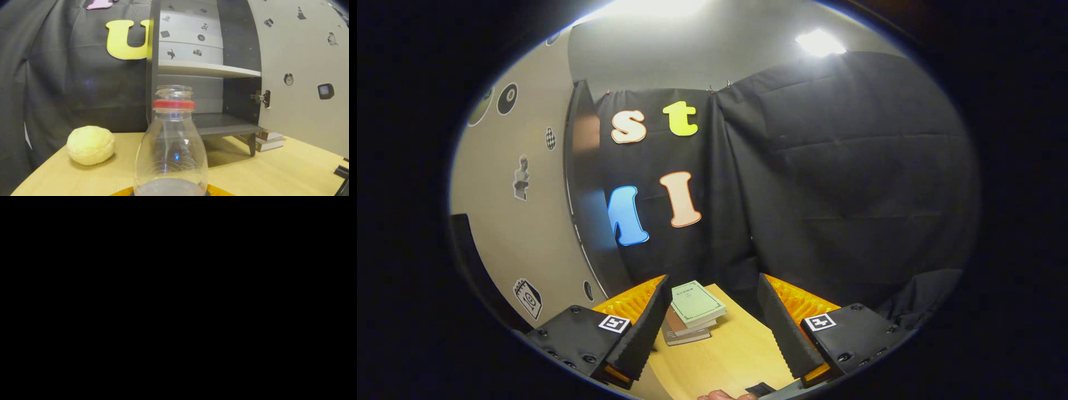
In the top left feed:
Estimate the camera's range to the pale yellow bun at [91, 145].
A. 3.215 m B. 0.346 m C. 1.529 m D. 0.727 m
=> B
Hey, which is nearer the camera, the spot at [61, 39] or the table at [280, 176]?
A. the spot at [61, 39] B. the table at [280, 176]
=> B
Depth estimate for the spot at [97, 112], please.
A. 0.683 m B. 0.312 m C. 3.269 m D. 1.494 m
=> A
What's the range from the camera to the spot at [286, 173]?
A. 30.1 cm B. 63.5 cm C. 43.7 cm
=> A
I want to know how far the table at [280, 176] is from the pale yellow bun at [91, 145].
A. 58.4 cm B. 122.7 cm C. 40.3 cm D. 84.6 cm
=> A
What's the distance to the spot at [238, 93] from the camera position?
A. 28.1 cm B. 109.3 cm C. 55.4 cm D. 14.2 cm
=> C
